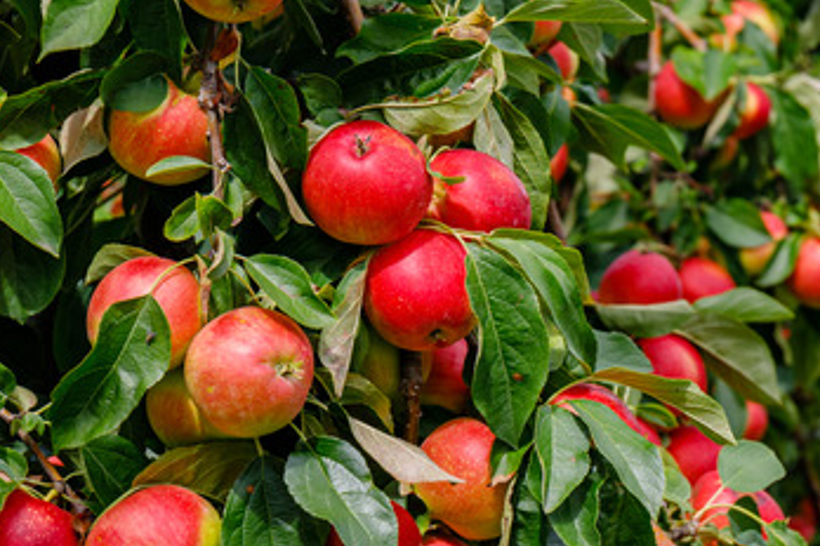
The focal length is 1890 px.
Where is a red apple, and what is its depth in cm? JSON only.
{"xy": [248, 373], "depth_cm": 97.6}
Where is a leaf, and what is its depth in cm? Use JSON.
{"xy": [111, 373], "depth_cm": 98.6}
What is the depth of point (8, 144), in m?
1.05
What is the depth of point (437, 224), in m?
1.08
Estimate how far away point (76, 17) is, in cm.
100.8
